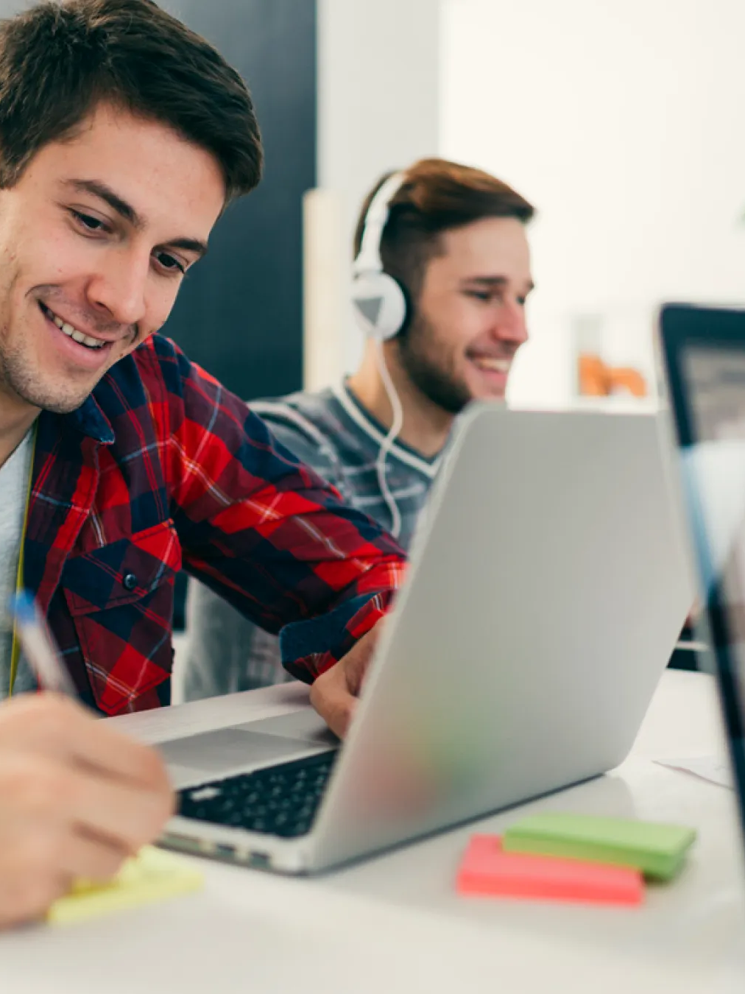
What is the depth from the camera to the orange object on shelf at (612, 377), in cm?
488.7
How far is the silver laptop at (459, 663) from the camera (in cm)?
62.9
